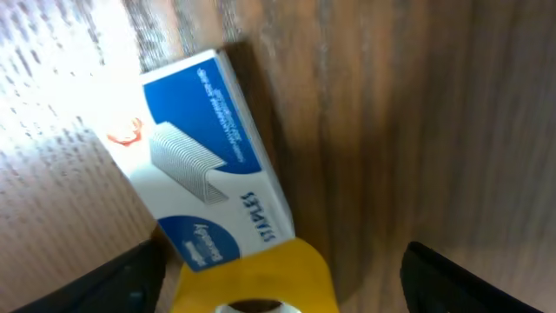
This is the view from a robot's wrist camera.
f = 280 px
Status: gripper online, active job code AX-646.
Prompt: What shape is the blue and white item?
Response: Rectangular, like a small box

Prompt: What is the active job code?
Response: The active job code is AX-646.

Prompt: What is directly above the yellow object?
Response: A box of staples

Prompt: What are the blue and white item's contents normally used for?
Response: Fastening sheets of paper together

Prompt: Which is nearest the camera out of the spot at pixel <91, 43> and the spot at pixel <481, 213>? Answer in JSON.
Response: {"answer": "spot at pixel <91, 43>"}

